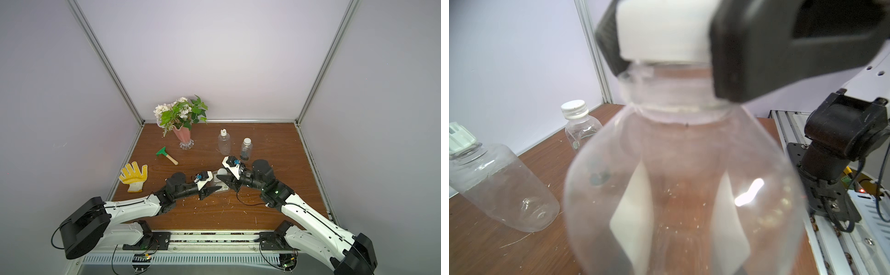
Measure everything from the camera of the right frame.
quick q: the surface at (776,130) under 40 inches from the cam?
yes
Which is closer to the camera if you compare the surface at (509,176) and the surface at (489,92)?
surface at (509,176)
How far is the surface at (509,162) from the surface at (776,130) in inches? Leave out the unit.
23.6
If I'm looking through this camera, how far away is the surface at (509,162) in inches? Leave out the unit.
8.6
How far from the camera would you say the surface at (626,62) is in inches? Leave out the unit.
2.4
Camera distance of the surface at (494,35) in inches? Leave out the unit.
14.6
